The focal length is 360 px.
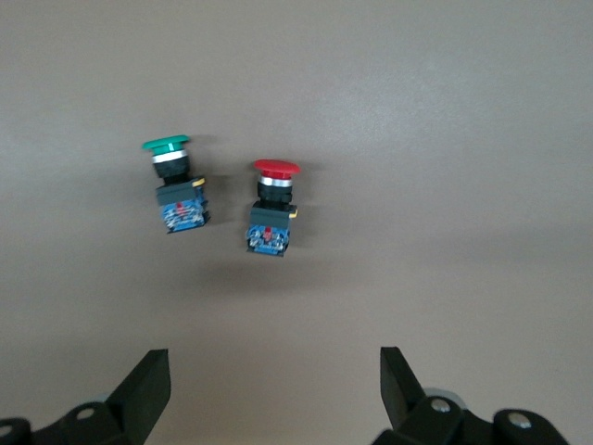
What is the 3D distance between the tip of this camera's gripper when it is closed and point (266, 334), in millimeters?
198

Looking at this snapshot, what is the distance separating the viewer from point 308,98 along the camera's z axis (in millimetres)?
304

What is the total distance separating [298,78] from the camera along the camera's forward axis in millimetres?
301

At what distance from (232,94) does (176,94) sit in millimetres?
48

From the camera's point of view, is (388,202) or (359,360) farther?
(359,360)

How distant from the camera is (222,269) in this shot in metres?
0.34

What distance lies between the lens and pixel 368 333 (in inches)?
13.77

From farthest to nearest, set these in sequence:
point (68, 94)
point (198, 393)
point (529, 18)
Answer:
1. point (198, 393)
2. point (68, 94)
3. point (529, 18)

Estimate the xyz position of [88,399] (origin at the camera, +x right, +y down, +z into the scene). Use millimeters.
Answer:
(-224, 187, 379)

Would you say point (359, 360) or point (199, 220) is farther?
point (359, 360)

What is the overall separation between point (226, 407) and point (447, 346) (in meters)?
0.23

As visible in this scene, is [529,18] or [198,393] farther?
[198,393]

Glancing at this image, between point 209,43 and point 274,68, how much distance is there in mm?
58

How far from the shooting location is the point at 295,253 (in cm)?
33.6

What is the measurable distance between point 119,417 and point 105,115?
0.917 feet

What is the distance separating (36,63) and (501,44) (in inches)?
15.37

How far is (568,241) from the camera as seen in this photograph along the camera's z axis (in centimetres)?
32.3

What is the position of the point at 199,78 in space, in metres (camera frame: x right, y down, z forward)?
(-0.084, -0.124, 0.303)

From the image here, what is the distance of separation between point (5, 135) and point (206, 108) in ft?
0.61

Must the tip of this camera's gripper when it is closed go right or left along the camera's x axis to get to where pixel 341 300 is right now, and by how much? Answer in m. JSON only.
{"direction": "right", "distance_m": 0.052}

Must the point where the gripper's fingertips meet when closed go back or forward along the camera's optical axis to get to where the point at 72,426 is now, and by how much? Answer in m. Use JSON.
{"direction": "back", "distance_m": 0.066}

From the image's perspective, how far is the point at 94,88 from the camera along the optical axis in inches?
12.12

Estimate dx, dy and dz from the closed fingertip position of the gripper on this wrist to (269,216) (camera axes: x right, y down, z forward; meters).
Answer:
(-0.014, -0.066, 0.136)

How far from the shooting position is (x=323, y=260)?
1.102 ft

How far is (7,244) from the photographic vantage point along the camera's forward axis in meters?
0.34

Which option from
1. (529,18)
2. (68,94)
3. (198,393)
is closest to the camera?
(529,18)

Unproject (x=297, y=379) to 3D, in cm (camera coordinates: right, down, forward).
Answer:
(-0.1, 15.9, 36.4)
